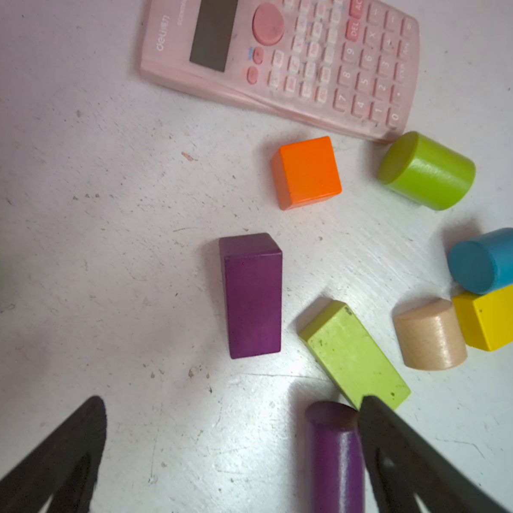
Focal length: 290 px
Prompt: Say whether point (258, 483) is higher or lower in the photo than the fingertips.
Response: lower

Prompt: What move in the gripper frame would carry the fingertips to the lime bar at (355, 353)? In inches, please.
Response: 2.6 in to the right; 1.0 in down; 2.0 in forward

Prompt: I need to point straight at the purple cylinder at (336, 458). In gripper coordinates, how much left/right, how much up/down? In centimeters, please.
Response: 5.0 cm to the right; 5.7 cm down

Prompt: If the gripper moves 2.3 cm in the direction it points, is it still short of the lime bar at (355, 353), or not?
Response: yes

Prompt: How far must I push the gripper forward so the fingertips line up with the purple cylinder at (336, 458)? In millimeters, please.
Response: ~19 mm

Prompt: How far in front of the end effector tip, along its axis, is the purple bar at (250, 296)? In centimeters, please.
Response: ~5.8 cm

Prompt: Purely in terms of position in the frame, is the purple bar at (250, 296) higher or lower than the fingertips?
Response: higher

